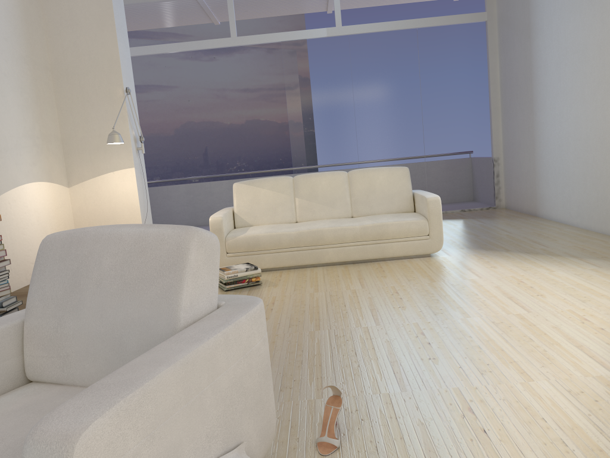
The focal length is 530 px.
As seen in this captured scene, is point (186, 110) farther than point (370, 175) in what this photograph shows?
Yes

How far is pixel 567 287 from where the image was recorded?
11.7ft

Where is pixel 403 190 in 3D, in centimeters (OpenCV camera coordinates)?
(101, -39, 543)

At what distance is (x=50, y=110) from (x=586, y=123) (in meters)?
5.40

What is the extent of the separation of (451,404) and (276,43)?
1395cm

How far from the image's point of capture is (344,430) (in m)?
1.97

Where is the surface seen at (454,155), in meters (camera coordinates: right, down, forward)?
(2.25, -1.09, 7.93)

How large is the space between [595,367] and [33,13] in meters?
5.44

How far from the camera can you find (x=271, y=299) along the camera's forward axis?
13.0ft

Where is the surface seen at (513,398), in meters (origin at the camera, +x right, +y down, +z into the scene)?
(0.83, 0.67, 2.10)

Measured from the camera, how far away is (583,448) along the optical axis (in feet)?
5.64

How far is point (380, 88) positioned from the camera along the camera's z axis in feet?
25.6

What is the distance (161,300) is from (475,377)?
1.47 metres

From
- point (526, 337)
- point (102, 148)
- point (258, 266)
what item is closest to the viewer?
point (526, 337)

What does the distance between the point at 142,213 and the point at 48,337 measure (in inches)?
157

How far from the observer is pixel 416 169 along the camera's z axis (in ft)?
26.1

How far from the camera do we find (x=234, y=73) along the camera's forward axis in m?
13.4

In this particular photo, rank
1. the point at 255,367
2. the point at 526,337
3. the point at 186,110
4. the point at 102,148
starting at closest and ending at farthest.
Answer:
the point at 255,367 → the point at 526,337 → the point at 102,148 → the point at 186,110

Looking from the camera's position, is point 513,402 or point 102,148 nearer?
point 513,402

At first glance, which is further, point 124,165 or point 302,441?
point 124,165

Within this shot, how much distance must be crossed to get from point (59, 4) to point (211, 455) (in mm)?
5246

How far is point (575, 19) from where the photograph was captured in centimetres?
543

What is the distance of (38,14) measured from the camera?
515 centimetres
